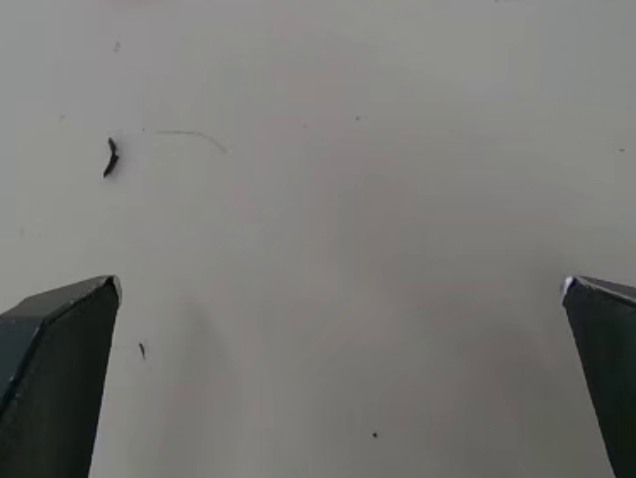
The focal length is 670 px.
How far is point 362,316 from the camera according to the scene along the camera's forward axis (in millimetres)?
115

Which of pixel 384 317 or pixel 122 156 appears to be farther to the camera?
pixel 122 156

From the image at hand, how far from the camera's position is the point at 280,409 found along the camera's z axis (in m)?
0.111

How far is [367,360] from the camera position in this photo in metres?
0.110

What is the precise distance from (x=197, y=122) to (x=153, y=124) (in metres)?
0.012

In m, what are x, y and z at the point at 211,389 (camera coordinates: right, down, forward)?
(-0.019, 0.026, 0.115)

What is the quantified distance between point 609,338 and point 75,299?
0.069 meters

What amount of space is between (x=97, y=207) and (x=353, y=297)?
0.066 metres

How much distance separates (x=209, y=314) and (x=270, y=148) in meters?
0.038

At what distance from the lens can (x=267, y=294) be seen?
0.122 m

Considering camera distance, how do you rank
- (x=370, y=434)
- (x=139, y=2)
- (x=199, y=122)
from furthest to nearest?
(x=139, y=2)
(x=199, y=122)
(x=370, y=434)

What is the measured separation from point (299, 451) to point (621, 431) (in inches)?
1.89

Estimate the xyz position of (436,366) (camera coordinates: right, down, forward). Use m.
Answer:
(0.018, 0.020, 0.105)

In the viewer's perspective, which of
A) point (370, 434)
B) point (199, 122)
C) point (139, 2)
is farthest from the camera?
point (139, 2)

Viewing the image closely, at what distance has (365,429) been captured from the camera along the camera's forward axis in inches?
4.13

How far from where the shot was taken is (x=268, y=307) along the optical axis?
121 mm

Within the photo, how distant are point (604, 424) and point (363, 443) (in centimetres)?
3.5

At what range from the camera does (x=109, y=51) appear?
6.87 inches

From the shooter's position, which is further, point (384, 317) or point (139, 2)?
point (139, 2)

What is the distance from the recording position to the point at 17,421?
0.064 metres

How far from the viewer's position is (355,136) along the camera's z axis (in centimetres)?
13.4

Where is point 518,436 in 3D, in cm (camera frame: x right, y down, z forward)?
(2.8, 2.8, 9.4)
